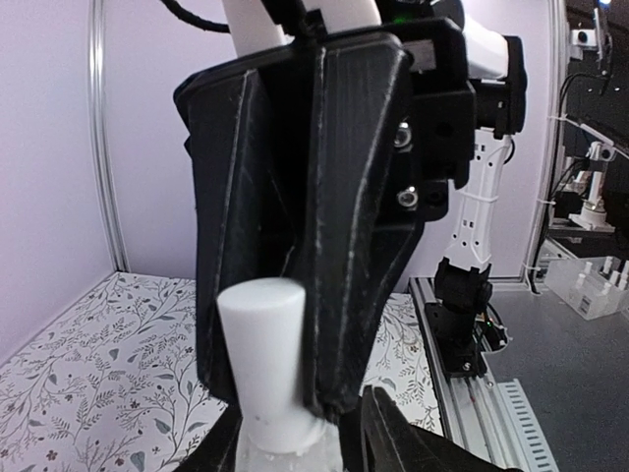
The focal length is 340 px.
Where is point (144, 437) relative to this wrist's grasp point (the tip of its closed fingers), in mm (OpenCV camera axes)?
(-207, 204, 233)

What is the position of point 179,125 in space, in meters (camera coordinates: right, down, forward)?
(-0.284, -0.228, 0.660)

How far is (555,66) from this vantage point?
1.649ft

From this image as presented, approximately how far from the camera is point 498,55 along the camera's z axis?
30.9 centimetres

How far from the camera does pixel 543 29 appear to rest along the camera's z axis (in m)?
0.49

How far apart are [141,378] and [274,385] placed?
49.0 cm

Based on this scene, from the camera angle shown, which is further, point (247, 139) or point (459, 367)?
point (459, 367)

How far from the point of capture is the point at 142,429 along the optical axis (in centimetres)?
33.8

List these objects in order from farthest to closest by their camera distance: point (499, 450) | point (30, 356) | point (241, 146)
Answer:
1. point (30, 356)
2. point (499, 450)
3. point (241, 146)

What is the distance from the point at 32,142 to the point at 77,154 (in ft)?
0.45

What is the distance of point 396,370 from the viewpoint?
45.8 cm

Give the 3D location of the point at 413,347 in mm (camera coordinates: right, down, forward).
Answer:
(166, 189, 505)

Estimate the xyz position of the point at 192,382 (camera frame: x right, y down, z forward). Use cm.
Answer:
(-17.2, 21.8, 43.0)

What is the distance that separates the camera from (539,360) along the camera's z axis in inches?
17.13

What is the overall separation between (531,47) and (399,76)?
27.65 inches

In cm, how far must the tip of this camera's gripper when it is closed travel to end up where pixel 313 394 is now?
5.2

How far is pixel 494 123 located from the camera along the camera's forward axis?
14.44 inches

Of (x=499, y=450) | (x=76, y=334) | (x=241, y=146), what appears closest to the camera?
(x=241, y=146)

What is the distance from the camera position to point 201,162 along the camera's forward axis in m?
0.07

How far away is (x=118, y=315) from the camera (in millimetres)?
574

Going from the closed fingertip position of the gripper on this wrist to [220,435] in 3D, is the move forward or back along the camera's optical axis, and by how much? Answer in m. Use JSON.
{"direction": "back", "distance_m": 0.027}

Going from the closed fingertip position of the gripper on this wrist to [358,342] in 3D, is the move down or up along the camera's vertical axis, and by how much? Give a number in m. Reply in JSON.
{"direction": "up", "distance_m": 0.032}

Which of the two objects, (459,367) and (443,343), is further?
(443,343)

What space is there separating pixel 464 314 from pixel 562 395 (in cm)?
21.0

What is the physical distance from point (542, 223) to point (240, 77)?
0.76 meters

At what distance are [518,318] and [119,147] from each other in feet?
3.12
